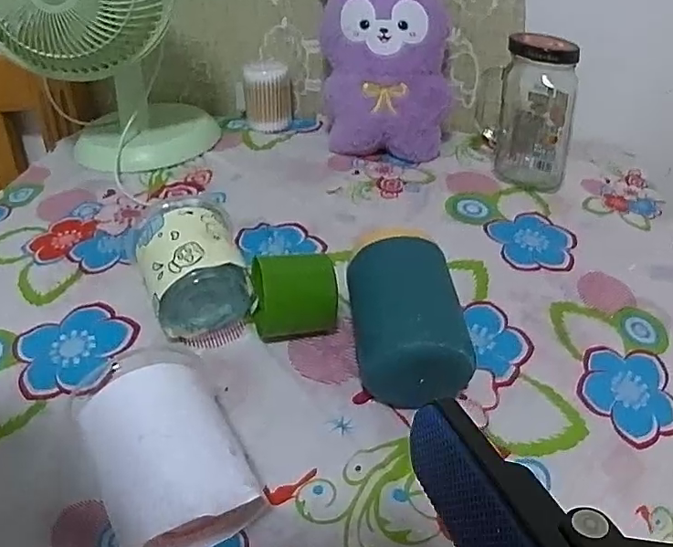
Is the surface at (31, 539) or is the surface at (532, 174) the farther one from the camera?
the surface at (532, 174)
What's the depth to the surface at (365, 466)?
28.6 cm
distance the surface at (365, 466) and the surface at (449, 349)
7.5 cm
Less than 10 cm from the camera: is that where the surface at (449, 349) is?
no
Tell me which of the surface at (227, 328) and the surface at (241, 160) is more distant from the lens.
the surface at (241, 160)
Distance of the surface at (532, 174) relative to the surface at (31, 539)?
51.1 cm
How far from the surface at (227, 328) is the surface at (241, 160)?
27.2 cm
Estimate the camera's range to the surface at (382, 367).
29.8 cm
